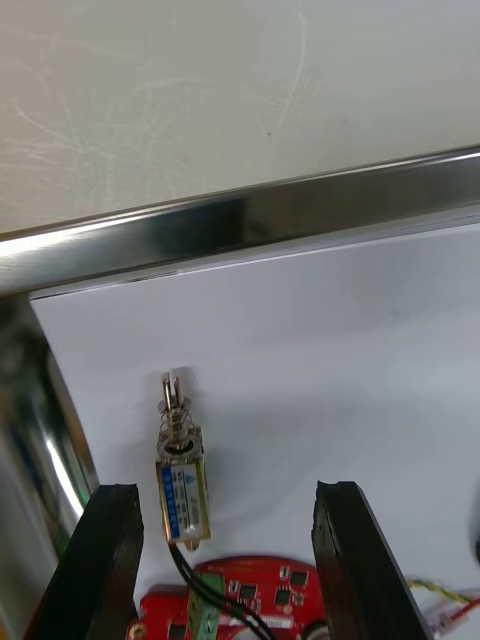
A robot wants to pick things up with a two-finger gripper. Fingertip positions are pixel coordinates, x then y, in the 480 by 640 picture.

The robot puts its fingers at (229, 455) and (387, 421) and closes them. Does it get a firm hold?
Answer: No

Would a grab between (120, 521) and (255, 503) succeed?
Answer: Yes

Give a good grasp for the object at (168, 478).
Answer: [[125, 464], [238, 454]]

